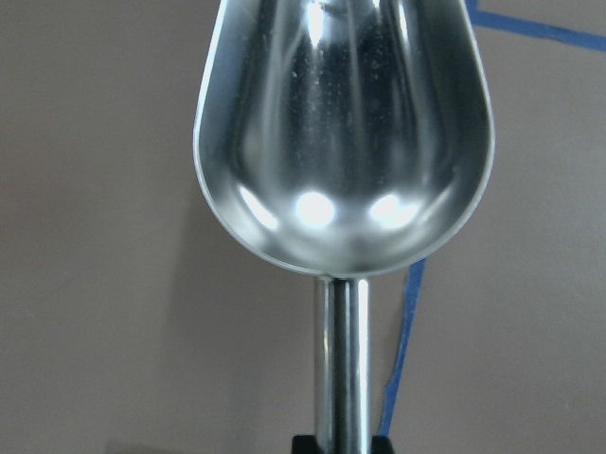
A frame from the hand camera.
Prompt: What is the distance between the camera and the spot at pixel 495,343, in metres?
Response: Roughly 0.298 m from the viewpoint.

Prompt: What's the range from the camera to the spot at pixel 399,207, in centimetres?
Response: The spot at pixel 399,207 sits about 15.5 cm away.

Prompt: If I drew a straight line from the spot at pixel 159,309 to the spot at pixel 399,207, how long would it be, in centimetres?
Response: ~20.4 cm

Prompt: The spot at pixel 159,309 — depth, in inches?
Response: Maybe 11.7 in.

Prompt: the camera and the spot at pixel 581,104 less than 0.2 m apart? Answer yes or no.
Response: no

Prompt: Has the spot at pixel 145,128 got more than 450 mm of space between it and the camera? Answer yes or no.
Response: no

